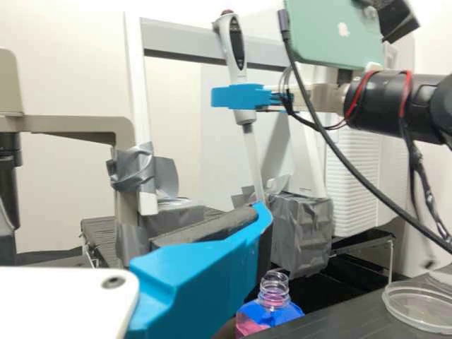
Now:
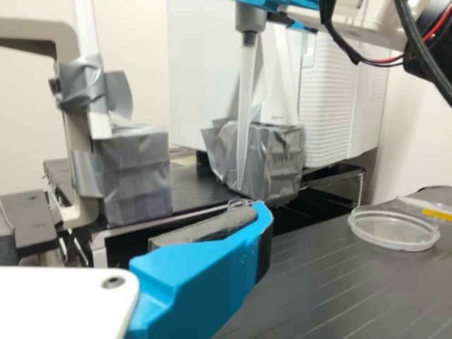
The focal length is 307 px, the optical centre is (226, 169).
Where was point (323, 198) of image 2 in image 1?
[353, 264]
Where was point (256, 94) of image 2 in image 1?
[284, 166]
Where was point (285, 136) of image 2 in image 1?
[313, 207]
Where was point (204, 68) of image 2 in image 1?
[234, 139]
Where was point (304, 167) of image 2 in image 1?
[333, 236]
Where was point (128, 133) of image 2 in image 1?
[170, 207]
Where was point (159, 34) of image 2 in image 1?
[190, 103]
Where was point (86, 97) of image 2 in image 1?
[138, 178]
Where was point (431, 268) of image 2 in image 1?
out of view
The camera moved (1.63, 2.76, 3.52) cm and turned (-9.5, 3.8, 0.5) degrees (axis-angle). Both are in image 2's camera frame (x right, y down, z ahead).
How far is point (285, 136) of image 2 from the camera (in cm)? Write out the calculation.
Same point in image 1: (313, 207)
Lens distortion: small
Without the rotation = (313, 207) rotated by (9.5, -3.8, -0.5) degrees = (291, 155)
Parallax in y = 155 - 136 = 19 px
Pixels from centre = 155 - 169 = -14 px
Depth = (focal length * move down - pixels from centre * move ahead) / parallax = (307 * 2.76 - (-14) * 3.52) / 19 = (847.32 - (-49.28)) / 19 = 896.6 / 19 = 47.2 cm
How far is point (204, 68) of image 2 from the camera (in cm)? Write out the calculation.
Same point in image 1: (234, 139)
Lens distortion: small
Without the rotation = (234, 139) rotated by (9.5, -3.8, -0.5) degrees = (213, 86)
Parallax in y = 86 - 68 = 18 px
Pixels from centre = 86 - 169 = -83 px
Depth = (focal length * move down - pixels from centre * move ahead) / parallax = (307 * 2.76 - (-83) * 3.52) / 18 = (847.32 - (-292.16)) / 18 = 1139.48 / 18 = 63.3 cm
